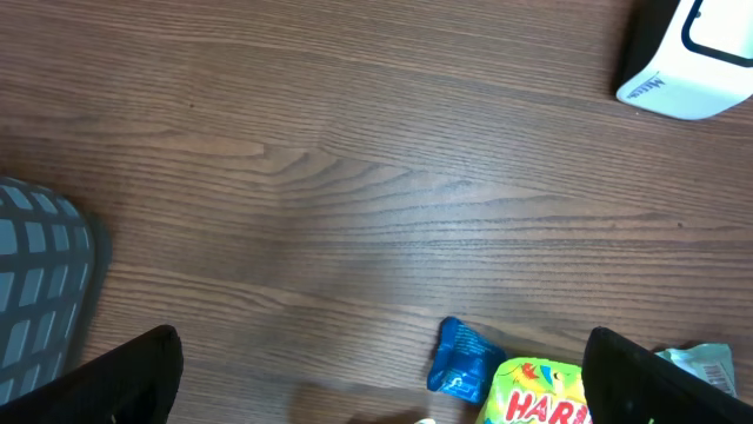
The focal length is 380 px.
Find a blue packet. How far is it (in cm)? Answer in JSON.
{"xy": [468, 358], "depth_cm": 31.2}
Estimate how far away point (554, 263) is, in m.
0.345
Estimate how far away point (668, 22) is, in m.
0.293
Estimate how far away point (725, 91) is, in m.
0.303
